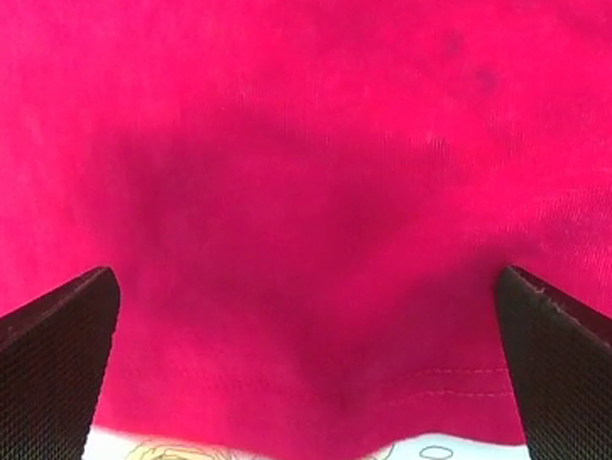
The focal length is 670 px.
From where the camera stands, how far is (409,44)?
0.443 feet

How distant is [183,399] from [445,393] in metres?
0.070

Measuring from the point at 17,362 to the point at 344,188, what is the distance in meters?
0.076

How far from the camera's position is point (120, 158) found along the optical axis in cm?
15.8

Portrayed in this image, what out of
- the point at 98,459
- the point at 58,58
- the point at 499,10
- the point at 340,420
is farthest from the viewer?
the point at 98,459

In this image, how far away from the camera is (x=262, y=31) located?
140 mm

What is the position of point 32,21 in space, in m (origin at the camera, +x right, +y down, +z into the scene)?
(-0.063, -0.048, 0.151)

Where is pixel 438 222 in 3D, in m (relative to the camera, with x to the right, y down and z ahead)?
(0.029, -0.002, 0.147)

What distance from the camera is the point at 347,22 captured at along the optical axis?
0.136 metres

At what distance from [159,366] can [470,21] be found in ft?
0.384

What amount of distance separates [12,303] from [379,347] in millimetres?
100

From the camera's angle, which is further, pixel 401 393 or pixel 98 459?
pixel 98 459

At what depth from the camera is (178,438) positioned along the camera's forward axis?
0.191 m

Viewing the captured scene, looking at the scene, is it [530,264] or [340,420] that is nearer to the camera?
[530,264]

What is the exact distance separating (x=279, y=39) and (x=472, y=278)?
0.069m

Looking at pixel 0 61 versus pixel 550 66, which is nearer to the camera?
pixel 550 66

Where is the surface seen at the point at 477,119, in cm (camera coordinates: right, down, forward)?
(3.6, -2.3, 13.8)

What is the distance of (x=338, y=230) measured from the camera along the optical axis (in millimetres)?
153

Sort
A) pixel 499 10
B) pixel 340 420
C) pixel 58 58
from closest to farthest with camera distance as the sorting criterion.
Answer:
pixel 499 10, pixel 58 58, pixel 340 420

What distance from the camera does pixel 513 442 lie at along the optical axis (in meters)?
0.169

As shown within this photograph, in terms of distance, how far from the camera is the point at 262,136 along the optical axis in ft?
0.486

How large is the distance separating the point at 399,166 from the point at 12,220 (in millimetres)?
101

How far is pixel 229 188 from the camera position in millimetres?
155
